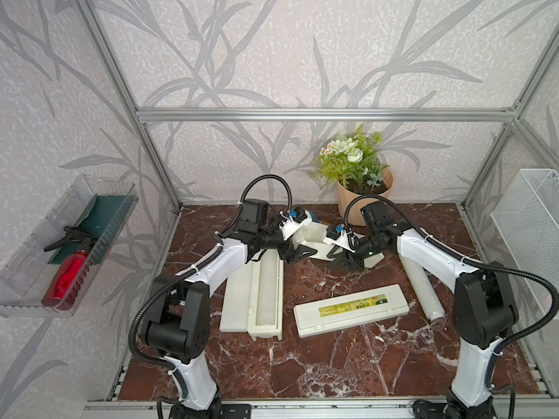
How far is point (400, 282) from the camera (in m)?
1.002
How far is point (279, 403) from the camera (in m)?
0.778
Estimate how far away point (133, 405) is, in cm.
78.4
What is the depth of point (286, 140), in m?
1.060
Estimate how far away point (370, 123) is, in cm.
101.1
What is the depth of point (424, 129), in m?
1.030
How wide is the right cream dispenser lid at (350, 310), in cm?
9.1
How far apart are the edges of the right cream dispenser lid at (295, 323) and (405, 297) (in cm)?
34.4
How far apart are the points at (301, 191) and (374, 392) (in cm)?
75.3
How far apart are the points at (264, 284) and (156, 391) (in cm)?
38.8
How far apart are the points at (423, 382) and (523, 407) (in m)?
0.257
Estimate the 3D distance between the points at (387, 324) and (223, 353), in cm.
48.4
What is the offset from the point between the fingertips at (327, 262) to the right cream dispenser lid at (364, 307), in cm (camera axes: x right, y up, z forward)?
11.3, -13.8, 3.6
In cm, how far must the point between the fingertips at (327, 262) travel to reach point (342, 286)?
15.9
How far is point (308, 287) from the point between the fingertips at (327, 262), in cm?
16.0
